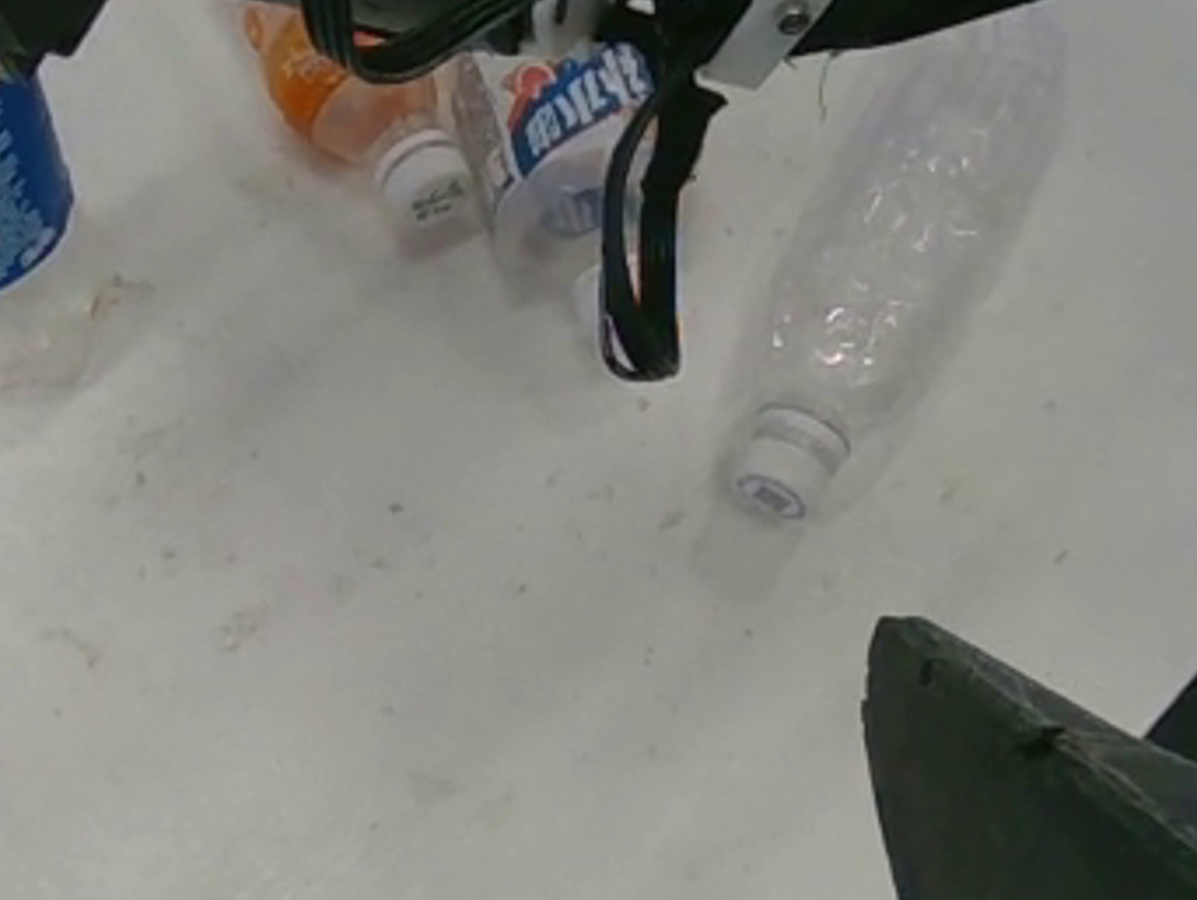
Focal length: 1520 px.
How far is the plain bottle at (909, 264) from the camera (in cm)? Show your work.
Real span ≈ 7.1 cm
Opposite edges: (804, 223), (986, 295)
Apparent span = √((986 - 804)² + (295 - 223)²) = 196 px
Depth = focal length · real span / apparent span = 1520 · 7.1 / 196 = 55.1 cm
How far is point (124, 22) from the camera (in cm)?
59.0
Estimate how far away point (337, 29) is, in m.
0.251
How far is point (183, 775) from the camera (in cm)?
46.7
